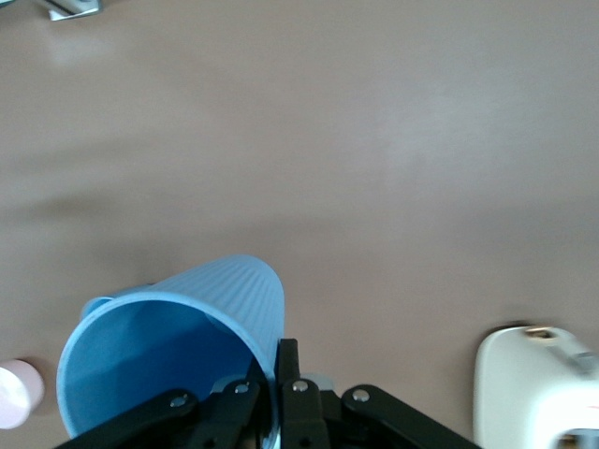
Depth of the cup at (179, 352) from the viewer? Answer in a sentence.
That's 0.201 m.
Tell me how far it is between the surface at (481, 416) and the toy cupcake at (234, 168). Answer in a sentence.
I can't spot any toy cupcake.
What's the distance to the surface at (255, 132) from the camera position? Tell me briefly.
Somewhere near 0.560 m.
